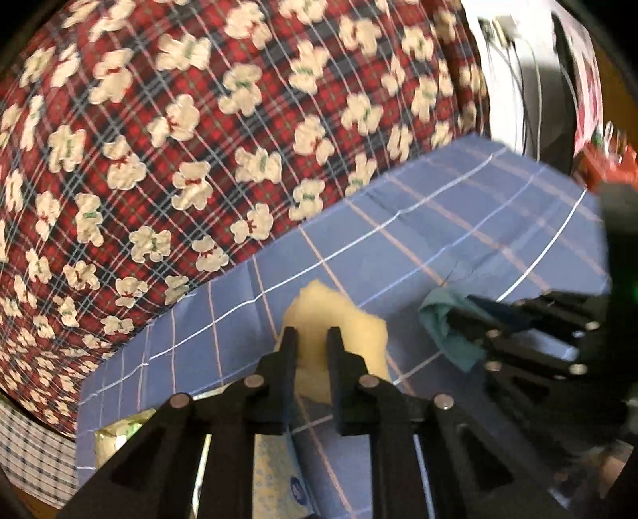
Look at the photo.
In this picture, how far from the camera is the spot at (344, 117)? Estimated at 12 inches.
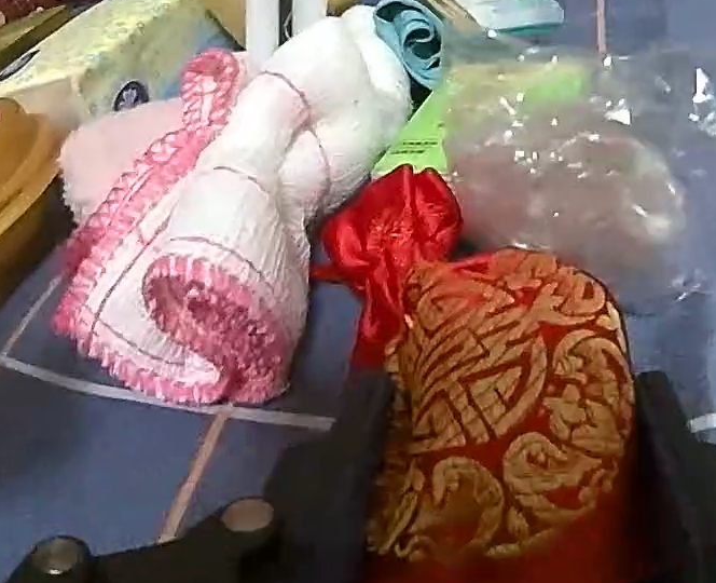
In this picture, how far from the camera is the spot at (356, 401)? Estimated at 4 inches.
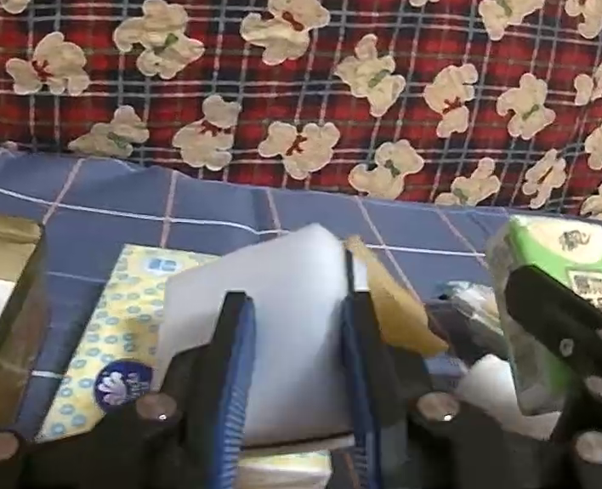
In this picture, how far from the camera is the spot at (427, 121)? Estimated at 20 inches.
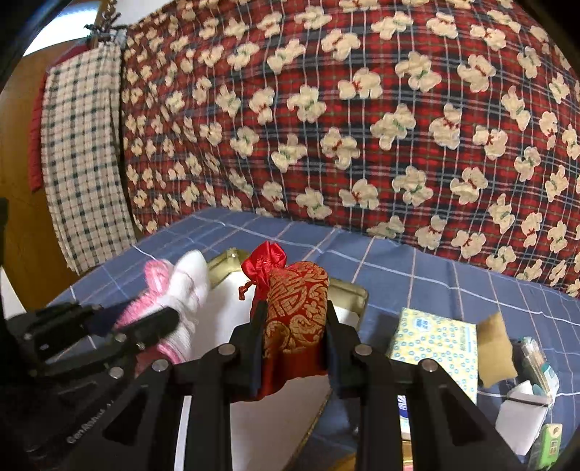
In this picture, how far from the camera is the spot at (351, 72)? Estimated at 11 inches.
